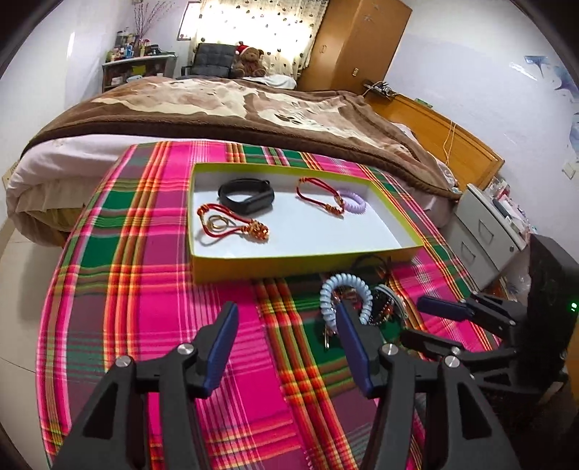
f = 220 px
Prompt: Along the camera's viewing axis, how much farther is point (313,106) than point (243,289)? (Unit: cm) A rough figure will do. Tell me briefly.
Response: Roughly 108 cm farther from the camera.

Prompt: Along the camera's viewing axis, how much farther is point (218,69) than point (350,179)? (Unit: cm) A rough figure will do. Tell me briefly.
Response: Roughly 131 cm farther from the camera.

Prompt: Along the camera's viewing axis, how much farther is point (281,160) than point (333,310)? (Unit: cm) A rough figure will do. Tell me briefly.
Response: Roughly 20 cm farther from the camera.

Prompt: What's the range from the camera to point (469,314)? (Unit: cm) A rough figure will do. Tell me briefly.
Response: Approximately 15 cm.

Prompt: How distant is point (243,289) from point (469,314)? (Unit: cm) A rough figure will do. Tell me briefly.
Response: About 21 cm, straight-line.

